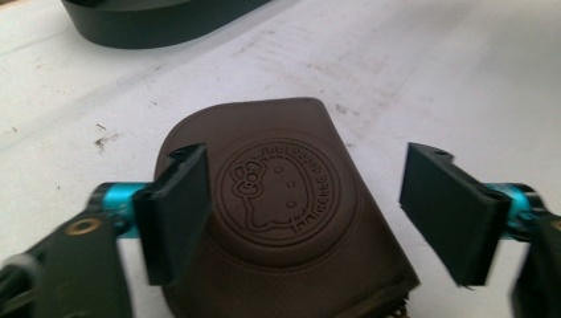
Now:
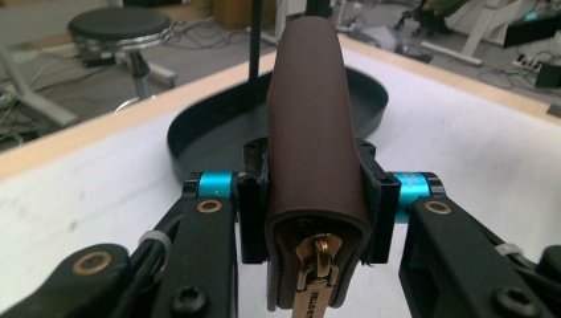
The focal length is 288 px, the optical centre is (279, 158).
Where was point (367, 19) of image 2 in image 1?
out of view
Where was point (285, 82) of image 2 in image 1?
out of view
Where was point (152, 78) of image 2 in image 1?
hidden
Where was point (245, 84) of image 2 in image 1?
out of view
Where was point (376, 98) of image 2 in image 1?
out of view
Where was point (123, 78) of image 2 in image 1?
hidden
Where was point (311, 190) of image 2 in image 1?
moved
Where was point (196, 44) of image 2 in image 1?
out of view
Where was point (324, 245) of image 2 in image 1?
moved
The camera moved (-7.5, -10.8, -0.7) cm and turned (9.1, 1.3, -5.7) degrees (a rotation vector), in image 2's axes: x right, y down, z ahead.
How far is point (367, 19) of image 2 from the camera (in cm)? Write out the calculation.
Same point in image 1: out of view, so can't triangulate
Depth: about 300.7 cm
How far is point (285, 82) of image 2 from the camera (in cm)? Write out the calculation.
Same point in image 1: out of view, so can't triangulate
Depth: about 12.1 cm
